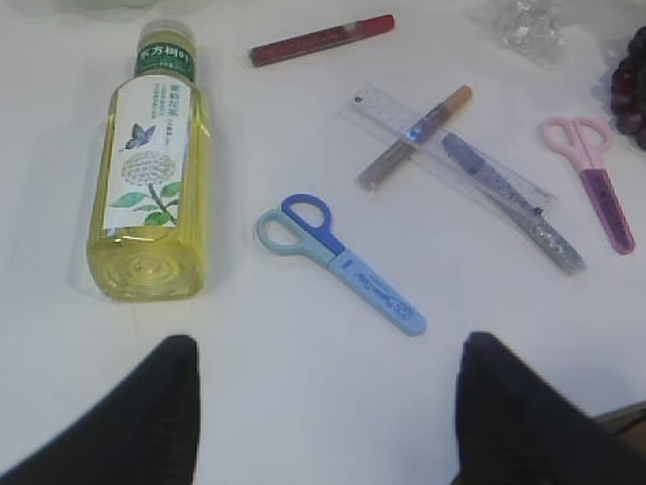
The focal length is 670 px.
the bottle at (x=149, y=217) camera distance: 14 inches.
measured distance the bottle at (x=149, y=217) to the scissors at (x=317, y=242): 4 inches.
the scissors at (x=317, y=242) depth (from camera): 17 inches.
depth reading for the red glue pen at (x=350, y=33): 22 inches.
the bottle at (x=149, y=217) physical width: 3 inches.
